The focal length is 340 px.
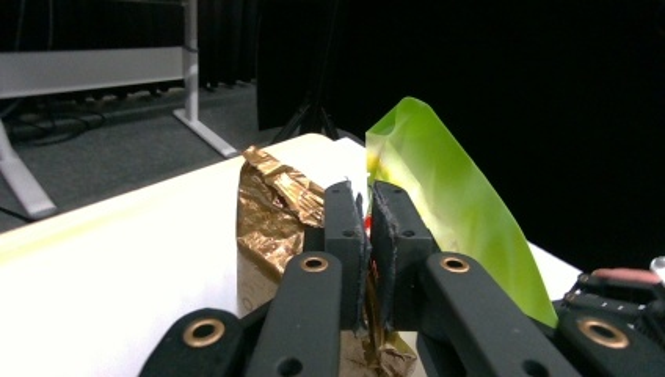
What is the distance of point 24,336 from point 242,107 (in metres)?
1.98

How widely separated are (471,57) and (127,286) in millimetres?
1249

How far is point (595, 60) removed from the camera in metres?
0.98

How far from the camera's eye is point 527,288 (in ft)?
0.31

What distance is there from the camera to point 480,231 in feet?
0.40

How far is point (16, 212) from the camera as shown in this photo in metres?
1.09

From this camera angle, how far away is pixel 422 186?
156 mm

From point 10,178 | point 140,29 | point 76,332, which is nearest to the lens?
point 76,332

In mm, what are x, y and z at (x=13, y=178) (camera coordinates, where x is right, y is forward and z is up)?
(-1094, 1160, 36)

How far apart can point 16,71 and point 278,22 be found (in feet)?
3.04

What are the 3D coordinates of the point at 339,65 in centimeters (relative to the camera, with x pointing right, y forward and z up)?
(3.3, 155.8, 56.6)

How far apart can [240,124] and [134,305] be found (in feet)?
5.72

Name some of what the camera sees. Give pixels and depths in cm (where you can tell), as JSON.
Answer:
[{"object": "green pouch", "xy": [455, 212], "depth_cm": 13.6}, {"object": "gold packet", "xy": [270, 212]}]

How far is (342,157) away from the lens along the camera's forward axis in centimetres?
50.5

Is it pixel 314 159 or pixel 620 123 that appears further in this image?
pixel 620 123

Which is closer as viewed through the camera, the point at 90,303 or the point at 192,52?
the point at 90,303

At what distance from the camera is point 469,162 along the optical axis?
0.423 ft

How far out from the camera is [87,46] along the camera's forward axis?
1481 mm
